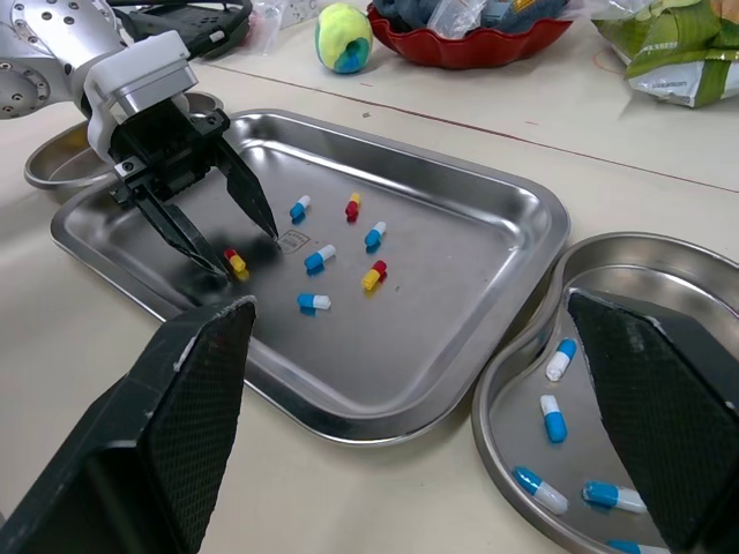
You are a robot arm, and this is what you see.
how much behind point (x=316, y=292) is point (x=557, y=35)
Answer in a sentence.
Seen from the camera, point (x=557, y=35) lies further off than point (x=316, y=292) by about 183mm.
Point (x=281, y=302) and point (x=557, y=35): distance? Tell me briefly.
Point (x=281, y=302) and point (x=557, y=35) sit about 400mm from each other.
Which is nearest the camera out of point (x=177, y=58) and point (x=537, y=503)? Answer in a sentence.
In this photo, of point (x=177, y=58) and point (x=537, y=503), the one closer to the camera is point (x=537, y=503).
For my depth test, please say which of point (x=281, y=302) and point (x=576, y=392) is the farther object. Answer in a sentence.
Looking at point (x=281, y=302) and point (x=576, y=392), the one further back is point (x=281, y=302).
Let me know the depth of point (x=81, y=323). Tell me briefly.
The distance between the lens and point (x=81, y=323) is 259mm.
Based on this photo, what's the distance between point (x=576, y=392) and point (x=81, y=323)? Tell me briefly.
Between point (x=576, y=392) and point (x=81, y=323), the distance is 269mm.
